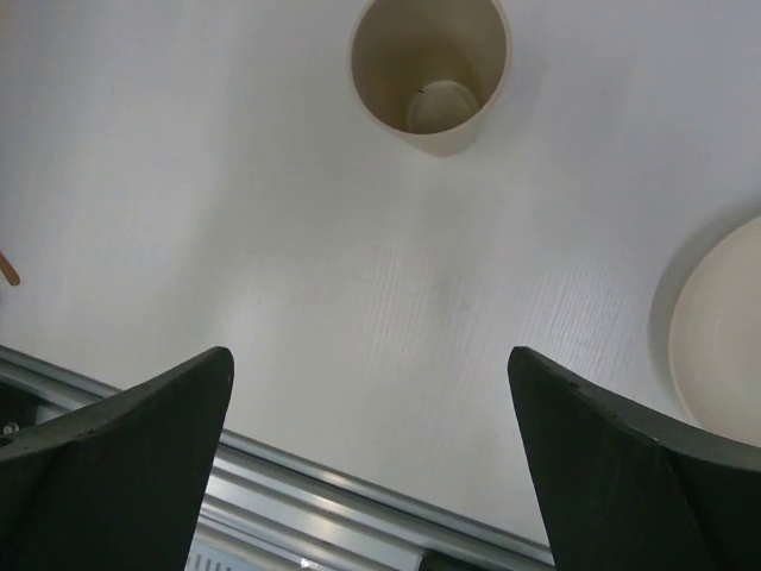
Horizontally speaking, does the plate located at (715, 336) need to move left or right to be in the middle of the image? Left.
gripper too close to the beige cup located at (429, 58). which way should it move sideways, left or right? Left.
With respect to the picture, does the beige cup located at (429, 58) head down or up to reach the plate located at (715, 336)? Down.
